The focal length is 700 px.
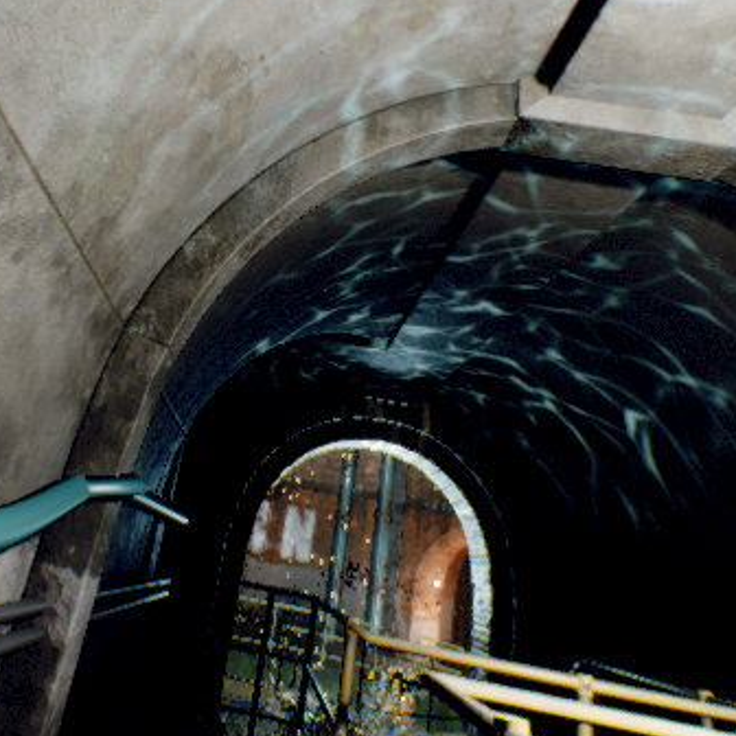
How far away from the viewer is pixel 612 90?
3393 mm

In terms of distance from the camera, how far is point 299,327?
6.39 metres

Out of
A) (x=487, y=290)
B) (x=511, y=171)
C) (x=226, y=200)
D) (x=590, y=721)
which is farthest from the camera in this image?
(x=487, y=290)

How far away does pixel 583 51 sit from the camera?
3.14m

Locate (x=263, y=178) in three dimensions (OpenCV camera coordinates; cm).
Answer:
(-49, -89, 317)

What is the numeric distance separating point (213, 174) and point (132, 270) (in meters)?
0.54

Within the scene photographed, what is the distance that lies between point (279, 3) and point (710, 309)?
3.98 metres

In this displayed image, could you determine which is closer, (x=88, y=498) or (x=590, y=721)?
(x=590, y=721)

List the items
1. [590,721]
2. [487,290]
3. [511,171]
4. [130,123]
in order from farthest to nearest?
[487,290]
[511,171]
[590,721]
[130,123]

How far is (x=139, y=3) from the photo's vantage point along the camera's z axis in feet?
5.39

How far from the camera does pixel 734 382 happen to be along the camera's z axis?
551cm

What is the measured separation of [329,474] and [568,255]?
2046 centimetres

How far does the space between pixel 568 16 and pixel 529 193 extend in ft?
4.60

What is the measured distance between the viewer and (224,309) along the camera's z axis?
174 inches

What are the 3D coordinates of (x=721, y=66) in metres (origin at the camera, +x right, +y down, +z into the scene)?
(1.52, -1.34, 3.19)

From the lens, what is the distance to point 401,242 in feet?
17.3

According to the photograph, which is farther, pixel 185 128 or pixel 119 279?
pixel 119 279

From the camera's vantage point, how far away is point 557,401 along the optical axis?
7811 millimetres

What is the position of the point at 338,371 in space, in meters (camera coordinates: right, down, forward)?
(-0.42, -0.01, 9.02)

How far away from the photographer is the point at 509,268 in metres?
5.46

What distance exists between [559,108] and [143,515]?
12.0 ft

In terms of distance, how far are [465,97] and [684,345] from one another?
306 cm
